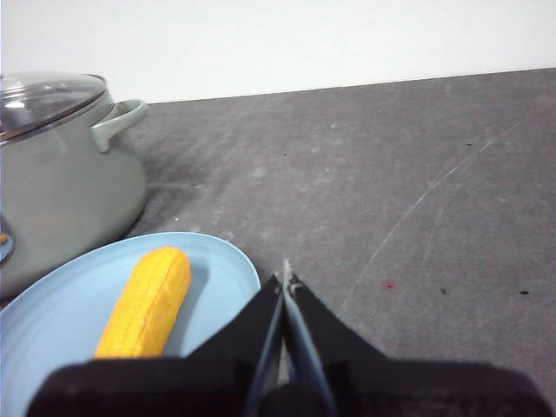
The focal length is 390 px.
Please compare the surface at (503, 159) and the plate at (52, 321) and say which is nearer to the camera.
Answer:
the plate at (52, 321)
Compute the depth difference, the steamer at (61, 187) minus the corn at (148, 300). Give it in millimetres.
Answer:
about 55 mm
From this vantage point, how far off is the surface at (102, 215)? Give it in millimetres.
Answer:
about 352 mm
